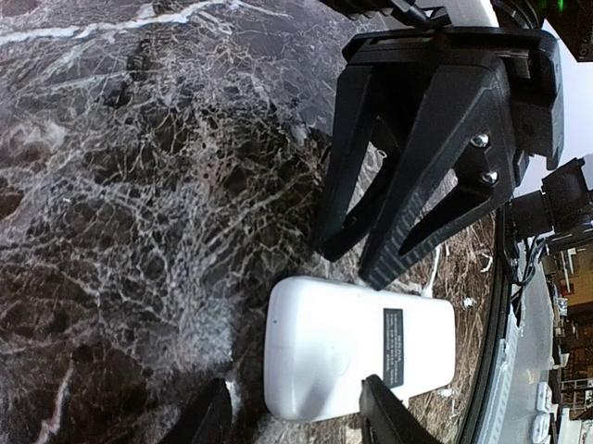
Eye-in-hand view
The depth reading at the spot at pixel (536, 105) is 0.083 meters.
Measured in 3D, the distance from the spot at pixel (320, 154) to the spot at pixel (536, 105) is 0.104 meters.
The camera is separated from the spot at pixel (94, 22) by 0.096 meters.
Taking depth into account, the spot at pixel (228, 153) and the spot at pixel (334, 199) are 0.046 meters apart.
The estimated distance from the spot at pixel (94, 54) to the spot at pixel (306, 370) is 0.139 meters.
